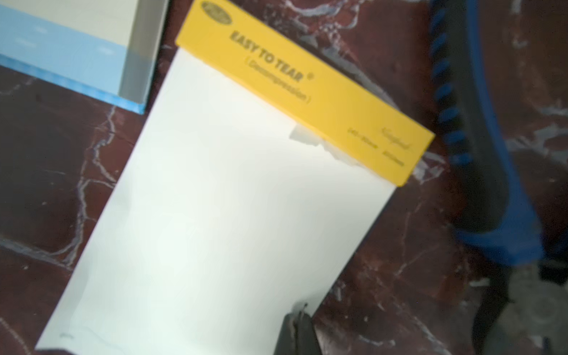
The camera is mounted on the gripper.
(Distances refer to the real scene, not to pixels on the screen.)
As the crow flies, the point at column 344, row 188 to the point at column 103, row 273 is 11.8 centimeters.
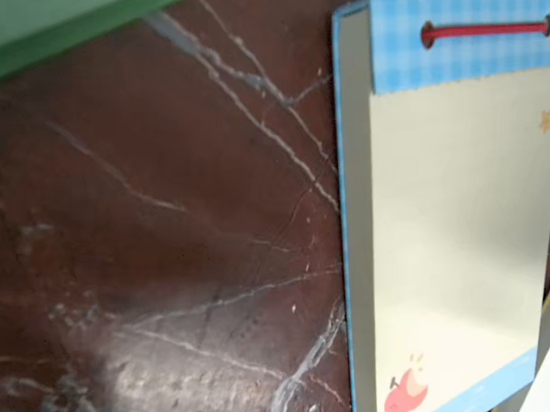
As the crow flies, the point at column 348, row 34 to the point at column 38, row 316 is 9.5 centimeters.
